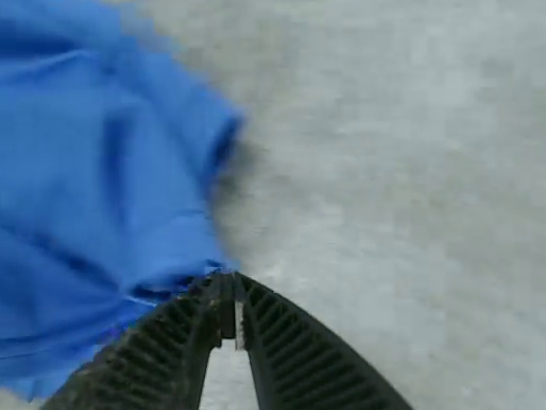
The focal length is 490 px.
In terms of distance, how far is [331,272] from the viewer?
0.217 meters

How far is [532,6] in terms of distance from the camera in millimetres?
204

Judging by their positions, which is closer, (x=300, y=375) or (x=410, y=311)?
(x=300, y=375)

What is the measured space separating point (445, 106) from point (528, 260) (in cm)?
8.3

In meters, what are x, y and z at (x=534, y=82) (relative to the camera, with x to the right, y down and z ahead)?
(0.111, -0.052, 0.211)

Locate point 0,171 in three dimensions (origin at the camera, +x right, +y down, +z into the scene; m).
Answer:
(-0.096, -0.012, 0.171)

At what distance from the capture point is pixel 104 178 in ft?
0.589

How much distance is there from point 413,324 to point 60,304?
0.502 ft

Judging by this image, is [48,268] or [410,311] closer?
[48,268]

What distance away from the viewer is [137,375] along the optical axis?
9.1 centimetres

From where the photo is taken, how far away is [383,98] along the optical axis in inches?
8.07

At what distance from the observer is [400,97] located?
8.09 inches

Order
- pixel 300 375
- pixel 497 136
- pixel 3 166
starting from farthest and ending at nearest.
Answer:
pixel 497 136
pixel 3 166
pixel 300 375

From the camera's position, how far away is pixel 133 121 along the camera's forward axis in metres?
0.182

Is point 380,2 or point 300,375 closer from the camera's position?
point 300,375

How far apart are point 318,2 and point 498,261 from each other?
13.9 cm

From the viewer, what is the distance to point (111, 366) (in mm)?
92

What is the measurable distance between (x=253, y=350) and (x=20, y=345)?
0.116 metres

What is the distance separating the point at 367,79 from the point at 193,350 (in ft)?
0.466

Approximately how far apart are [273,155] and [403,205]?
2.45 inches

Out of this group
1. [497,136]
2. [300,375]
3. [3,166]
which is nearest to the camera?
[300,375]

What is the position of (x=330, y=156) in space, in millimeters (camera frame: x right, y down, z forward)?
(25, -21, 207)

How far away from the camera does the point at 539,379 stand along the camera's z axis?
24.1 cm
